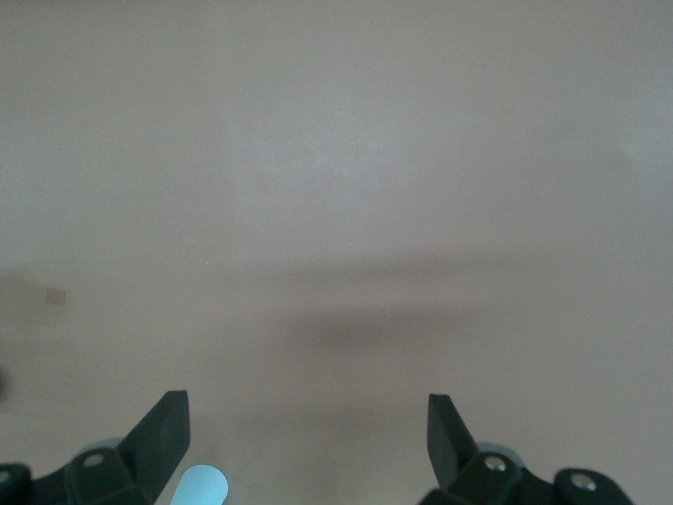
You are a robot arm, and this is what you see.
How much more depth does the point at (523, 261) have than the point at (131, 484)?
46.5 cm
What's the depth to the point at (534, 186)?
56.0 cm
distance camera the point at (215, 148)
56.5 cm
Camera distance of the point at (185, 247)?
58.4 cm
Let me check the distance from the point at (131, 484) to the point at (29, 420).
69.6 cm
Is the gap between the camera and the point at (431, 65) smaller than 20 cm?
no
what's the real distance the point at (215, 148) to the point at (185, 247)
14.7 cm
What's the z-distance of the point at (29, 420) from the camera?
62.5 cm
